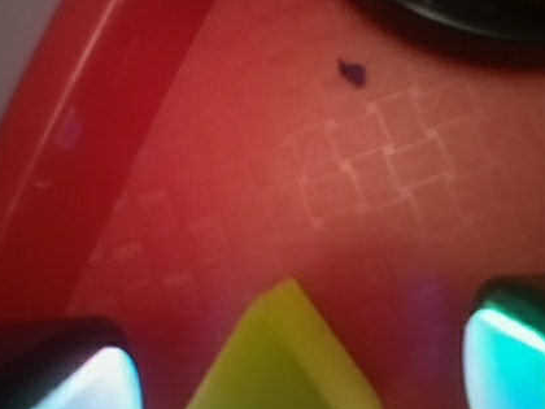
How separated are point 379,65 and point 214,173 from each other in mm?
38

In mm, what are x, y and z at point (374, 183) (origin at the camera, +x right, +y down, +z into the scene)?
(19, -4, 78)

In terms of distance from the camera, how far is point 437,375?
74mm

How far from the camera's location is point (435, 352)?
0.074 metres

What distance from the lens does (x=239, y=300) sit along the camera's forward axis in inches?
3.19

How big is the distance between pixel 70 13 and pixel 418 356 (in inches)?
3.36

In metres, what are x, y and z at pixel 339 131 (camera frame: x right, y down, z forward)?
(0.012, -0.014, 0.080)

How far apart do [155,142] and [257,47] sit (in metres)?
0.028

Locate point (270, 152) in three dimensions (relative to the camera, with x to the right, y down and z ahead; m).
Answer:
(0.000, -0.010, 0.082)

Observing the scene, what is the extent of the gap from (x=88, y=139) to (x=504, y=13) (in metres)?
0.075

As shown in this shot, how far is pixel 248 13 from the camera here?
85 millimetres

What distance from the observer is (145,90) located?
0.083 metres

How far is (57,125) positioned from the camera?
0.073 m

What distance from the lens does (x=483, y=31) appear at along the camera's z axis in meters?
0.068

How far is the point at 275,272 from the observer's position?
3.16 inches

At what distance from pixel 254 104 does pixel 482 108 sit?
4.3 centimetres

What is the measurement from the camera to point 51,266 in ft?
0.267
